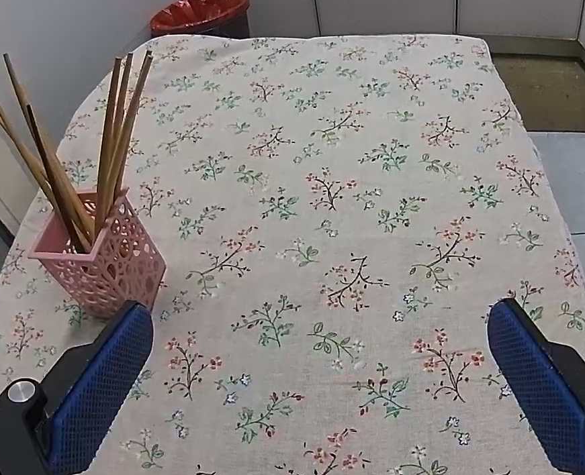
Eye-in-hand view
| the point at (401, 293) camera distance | 324 millimeters |
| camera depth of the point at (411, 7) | 979 millimeters |
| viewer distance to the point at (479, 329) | 288 millimeters |
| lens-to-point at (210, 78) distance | 591 millimeters |
